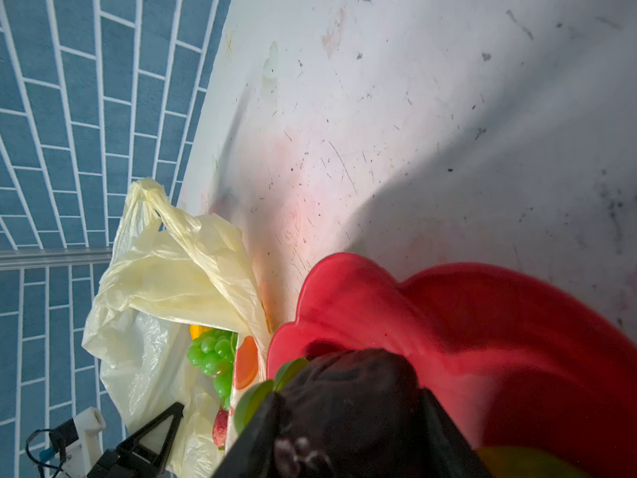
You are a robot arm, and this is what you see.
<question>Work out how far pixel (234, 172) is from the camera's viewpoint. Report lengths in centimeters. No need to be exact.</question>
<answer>39 cm.</answer>
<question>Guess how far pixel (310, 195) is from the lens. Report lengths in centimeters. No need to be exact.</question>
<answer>24 cm.</answer>
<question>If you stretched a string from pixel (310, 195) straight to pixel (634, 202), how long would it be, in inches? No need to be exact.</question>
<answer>8 in.</answer>
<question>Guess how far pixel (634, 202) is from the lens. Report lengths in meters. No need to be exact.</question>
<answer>0.08 m.</answer>
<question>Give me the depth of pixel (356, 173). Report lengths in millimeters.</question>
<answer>191 mm.</answer>
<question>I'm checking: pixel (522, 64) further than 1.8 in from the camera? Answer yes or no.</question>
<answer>Yes.</answer>
